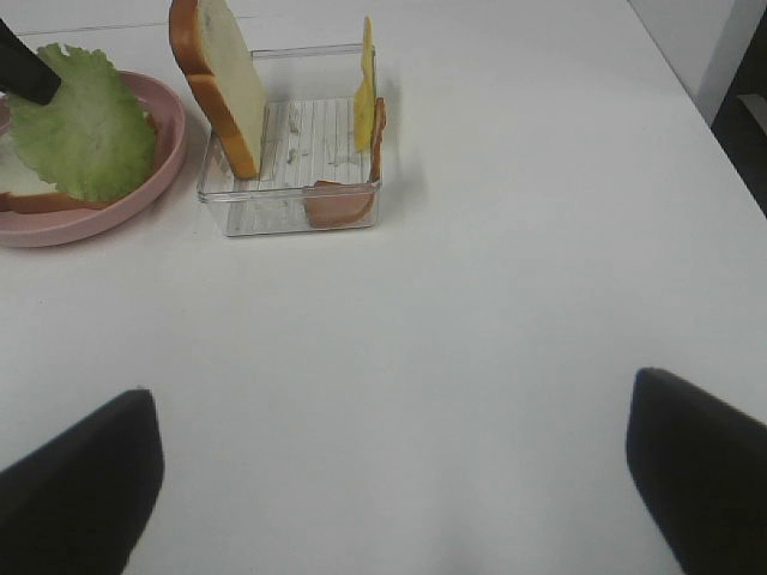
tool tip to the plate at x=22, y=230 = 41.1 centimeters.
